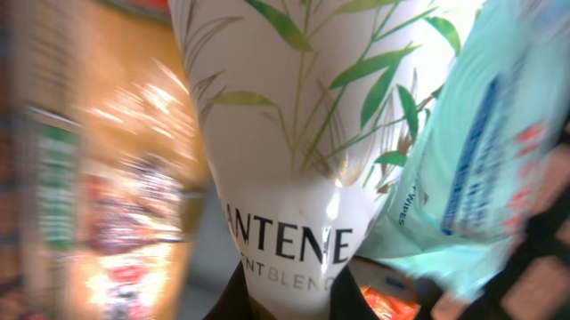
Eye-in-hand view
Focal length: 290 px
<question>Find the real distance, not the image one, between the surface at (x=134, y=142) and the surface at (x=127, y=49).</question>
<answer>About 3.8 centimeters</answer>
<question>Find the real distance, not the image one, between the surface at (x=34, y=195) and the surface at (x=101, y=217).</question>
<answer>About 3.6 centimeters</answer>
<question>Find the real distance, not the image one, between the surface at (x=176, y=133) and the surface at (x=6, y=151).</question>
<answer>About 8.5 centimeters</answer>
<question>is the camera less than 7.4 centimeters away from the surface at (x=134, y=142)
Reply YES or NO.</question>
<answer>NO</answer>
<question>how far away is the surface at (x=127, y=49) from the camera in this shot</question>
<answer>About 10.7 centimeters</answer>
